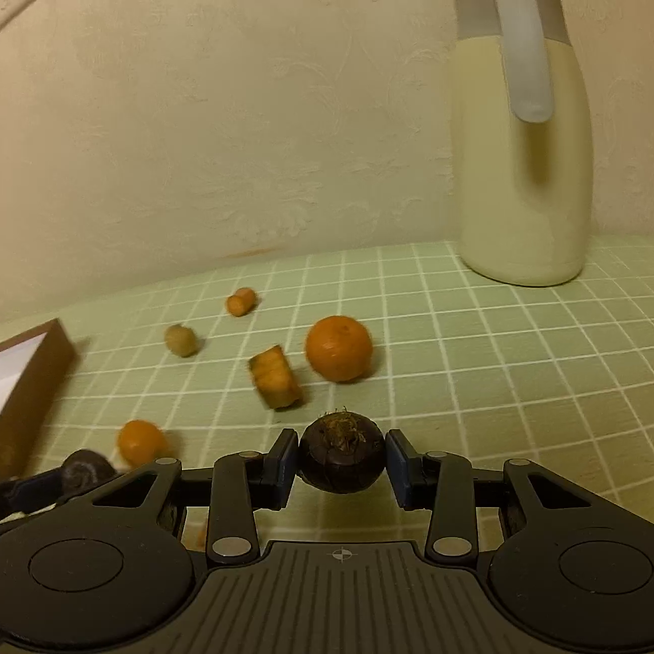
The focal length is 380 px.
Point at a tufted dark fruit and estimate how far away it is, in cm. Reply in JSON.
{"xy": [343, 461], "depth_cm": 12.3}
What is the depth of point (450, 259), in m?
0.358
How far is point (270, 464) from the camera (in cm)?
10.1
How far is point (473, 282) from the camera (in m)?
0.317
